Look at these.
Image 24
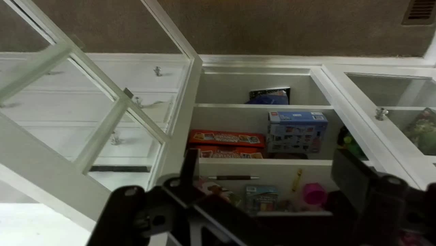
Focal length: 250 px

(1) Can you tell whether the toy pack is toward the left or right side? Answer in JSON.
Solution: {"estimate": "right"}
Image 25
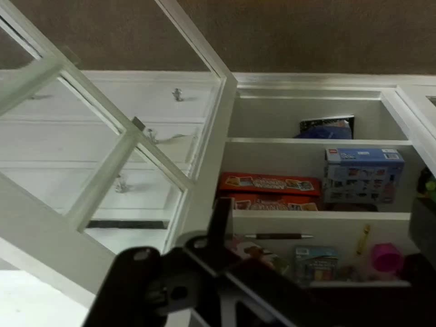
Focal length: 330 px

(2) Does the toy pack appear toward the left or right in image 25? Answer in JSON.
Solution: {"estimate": "right"}
